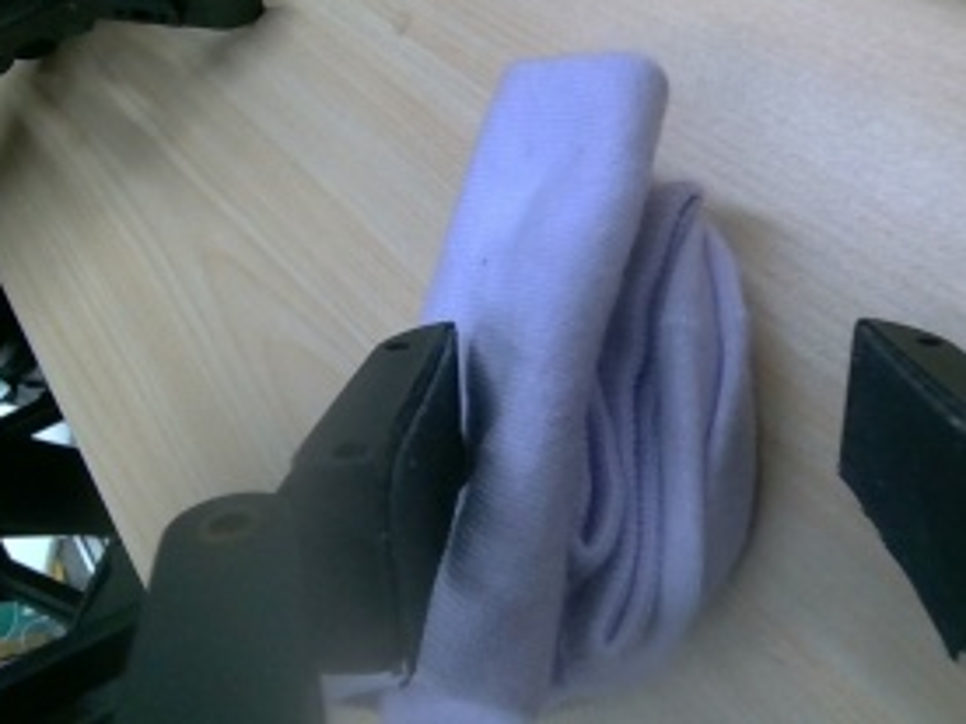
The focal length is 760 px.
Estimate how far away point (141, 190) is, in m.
0.228
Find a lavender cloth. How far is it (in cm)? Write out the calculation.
Pixel: (586, 281)
Edges: (556, 699), (626, 56)
Size in the image = √((626 - 556)² + (699 - 56)²) = 647 px
Real size ≈ 8.2 cm
Distance from the camera = focal length × real size / size in the image = 760 × 8.2 / 647 = 9.6 cm
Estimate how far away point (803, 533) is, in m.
0.110
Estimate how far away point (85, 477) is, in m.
0.482
